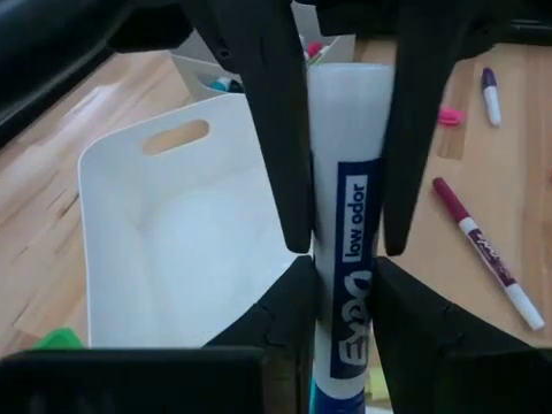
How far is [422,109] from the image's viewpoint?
0.08 metres

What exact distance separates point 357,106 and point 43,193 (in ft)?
1.34

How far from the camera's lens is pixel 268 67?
8.5cm

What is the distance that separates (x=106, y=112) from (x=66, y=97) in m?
0.08

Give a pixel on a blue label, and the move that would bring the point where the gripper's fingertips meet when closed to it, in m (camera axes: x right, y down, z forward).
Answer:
(355,276), offset (-0.001, -0.003, -0.018)

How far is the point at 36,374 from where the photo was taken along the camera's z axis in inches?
1.49

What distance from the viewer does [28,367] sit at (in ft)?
0.12

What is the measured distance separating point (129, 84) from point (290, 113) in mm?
485

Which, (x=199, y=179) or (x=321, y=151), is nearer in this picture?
(x=321, y=151)

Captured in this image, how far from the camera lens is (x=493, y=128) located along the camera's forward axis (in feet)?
1.14

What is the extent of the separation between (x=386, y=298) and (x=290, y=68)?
0.06 metres

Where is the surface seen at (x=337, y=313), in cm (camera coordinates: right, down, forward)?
(1.6, 2.7, 9.3)

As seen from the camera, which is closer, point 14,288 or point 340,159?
point 340,159

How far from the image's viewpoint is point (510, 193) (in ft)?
0.97

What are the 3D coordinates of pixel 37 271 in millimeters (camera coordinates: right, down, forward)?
(-203, 56, 336)

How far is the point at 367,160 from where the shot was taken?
0.08 metres

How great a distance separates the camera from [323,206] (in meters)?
0.09

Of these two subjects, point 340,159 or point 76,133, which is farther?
point 76,133
